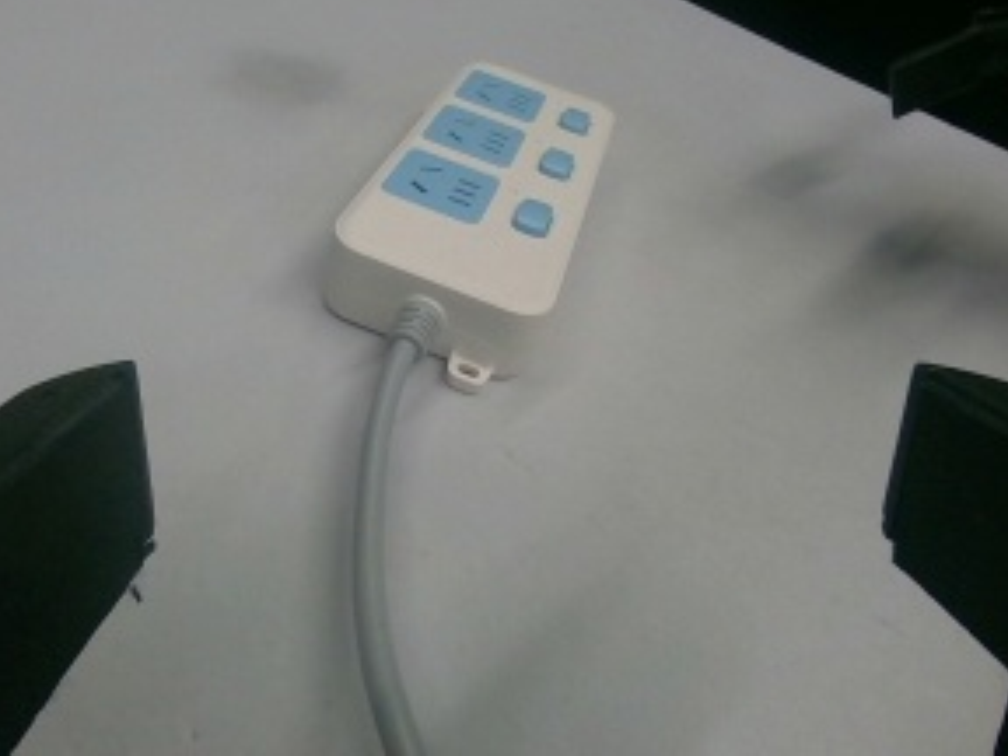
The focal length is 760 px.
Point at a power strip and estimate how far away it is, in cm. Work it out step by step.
Position in the image: (460, 222)
Edges: (378, 171), (566, 265)
Apparent span = √((566 − 378)² + (265 − 171)²) = 210 px
Real span ≈ 7.0 cm
Distance from the camera = focal length × real span / apparent span = 760 × 7.0 / 210 = 25.3 cm
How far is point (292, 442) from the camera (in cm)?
20.1
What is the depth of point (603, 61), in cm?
45.4
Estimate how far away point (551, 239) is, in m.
0.246
